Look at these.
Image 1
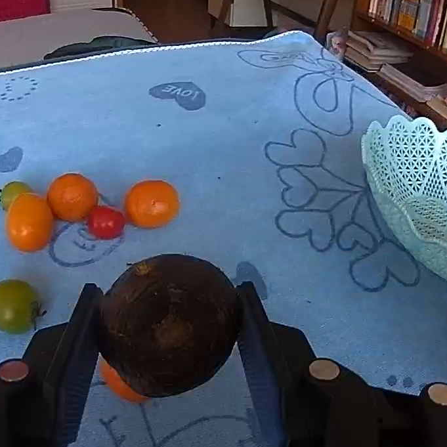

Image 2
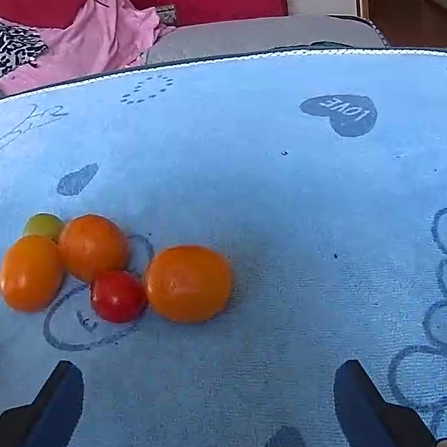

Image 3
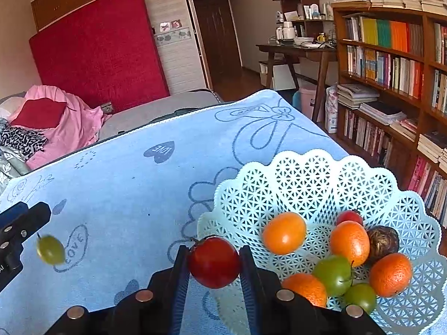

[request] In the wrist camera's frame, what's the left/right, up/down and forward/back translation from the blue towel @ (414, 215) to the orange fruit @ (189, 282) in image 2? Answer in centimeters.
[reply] left 12.6, down 3.5, back 3.1
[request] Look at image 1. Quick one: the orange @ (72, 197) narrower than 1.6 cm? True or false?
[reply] false
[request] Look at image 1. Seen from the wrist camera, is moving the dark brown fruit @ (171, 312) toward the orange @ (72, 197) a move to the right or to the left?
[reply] left
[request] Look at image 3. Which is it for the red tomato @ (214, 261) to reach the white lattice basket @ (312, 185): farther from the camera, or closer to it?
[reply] farther
